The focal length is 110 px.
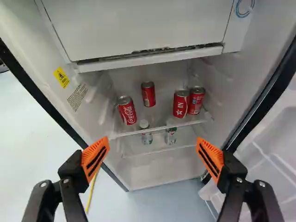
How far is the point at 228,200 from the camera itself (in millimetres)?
87

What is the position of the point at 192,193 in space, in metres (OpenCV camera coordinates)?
(0.210, 0.414, 0.578)

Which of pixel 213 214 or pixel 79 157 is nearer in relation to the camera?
pixel 79 157

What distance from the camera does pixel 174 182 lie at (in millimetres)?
627

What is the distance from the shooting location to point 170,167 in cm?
66.7

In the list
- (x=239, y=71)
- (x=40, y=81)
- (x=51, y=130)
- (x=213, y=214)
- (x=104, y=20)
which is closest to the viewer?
(x=40, y=81)

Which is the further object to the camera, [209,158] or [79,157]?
[209,158]

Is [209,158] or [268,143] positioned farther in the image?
[268,143]

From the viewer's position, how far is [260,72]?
0.747 feet

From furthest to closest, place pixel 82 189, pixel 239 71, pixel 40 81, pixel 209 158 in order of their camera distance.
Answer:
pixel 239 71, pixel 40 81, pixel 209 158, pixel 82 189

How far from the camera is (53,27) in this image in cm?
18.2

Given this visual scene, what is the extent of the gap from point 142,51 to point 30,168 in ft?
3.500

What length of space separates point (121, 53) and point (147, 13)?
8.4 centimetres

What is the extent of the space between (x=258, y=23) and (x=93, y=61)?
1.147 ft

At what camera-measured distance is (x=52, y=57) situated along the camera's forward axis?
0.186 meters

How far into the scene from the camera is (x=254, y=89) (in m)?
0.250

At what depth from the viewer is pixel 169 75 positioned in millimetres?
566

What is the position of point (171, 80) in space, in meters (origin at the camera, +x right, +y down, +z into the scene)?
(0.103, -0.185, 0.585)

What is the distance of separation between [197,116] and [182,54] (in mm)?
263

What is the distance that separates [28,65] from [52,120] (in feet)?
4.072

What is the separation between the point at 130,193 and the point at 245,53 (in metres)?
0.747

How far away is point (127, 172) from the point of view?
57.8cm

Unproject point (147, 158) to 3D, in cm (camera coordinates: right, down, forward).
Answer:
(-3.2, 27.3, 69.6)
